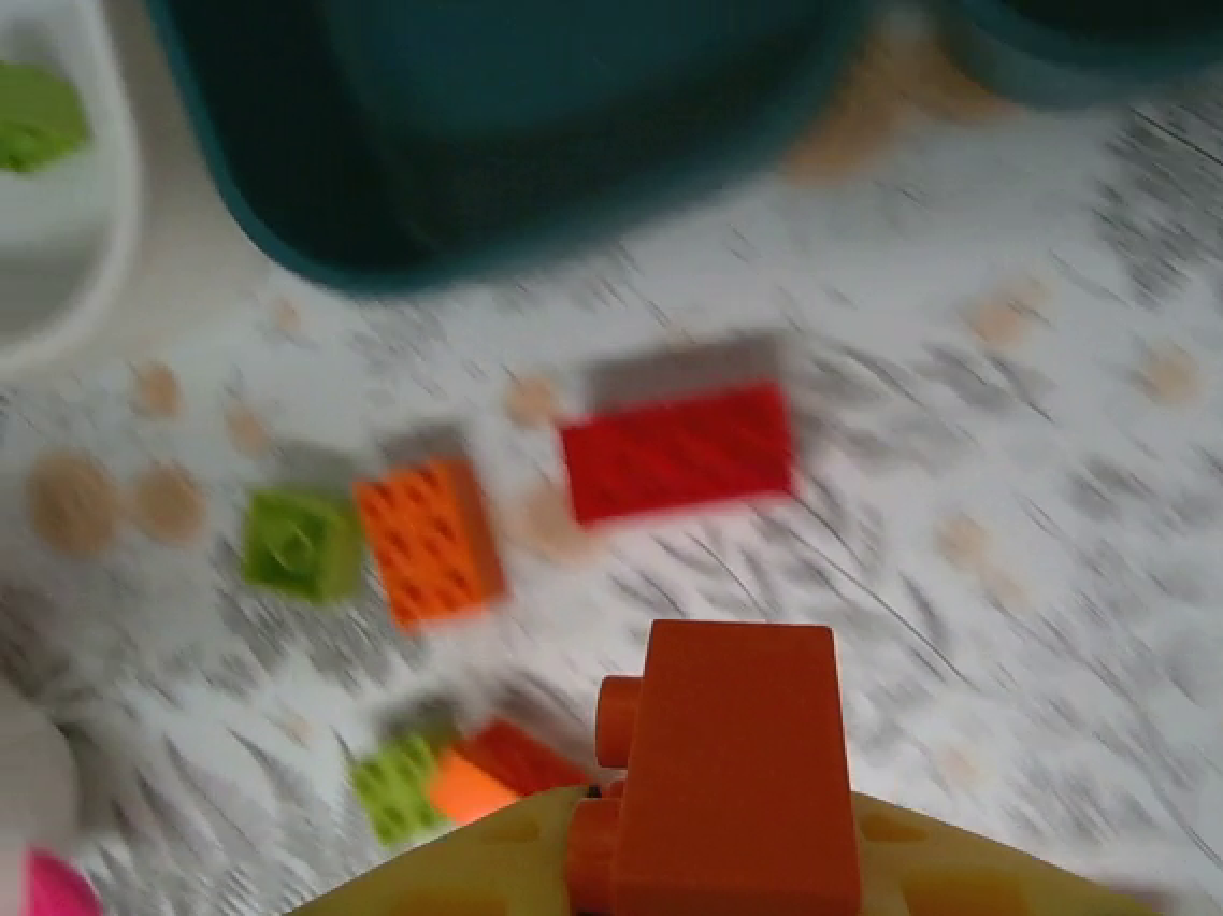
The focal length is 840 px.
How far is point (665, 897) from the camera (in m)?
0.062
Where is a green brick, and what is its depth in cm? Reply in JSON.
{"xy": [33, 108], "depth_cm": 25.9}
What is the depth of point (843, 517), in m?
0.246
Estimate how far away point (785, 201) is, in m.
0.237
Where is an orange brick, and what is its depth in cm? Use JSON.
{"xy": [731, 807], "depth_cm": 6.7}
